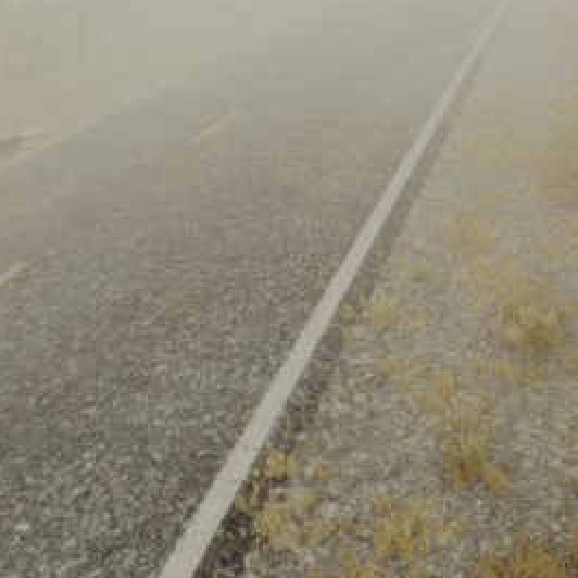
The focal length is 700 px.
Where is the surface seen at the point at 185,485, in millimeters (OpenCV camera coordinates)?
(-633, 1192, 4354)

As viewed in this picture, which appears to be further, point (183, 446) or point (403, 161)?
point (403, 161)

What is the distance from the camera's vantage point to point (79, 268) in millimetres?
7309

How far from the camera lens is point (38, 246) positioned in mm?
8037

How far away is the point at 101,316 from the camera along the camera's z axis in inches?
249

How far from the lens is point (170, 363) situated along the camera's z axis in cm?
551

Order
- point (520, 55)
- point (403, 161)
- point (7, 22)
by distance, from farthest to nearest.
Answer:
point (7, 22)
point (520, 55)
point (403, 161)

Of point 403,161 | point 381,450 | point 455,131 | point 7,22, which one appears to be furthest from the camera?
point 7,22

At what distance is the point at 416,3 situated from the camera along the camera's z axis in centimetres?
2093

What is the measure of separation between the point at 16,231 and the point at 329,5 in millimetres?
19365

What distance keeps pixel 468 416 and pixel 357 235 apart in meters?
2.90

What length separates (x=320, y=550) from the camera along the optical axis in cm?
395

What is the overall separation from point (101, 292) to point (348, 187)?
3209 millimetres

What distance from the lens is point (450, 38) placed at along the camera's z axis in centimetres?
1546

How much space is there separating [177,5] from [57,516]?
30.5 meters

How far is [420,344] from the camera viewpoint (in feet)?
18.2

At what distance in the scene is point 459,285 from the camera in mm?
6158

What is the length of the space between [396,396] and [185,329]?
1931 mm

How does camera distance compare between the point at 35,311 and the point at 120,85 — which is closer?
the point at 35,311

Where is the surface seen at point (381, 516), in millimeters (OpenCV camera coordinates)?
(536, 1304, 4099)

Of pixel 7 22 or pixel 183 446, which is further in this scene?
pixel 7 22

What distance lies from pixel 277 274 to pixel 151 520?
2.93 meters

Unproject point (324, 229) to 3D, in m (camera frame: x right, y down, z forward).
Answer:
(0.38, -0.66, 7.34)
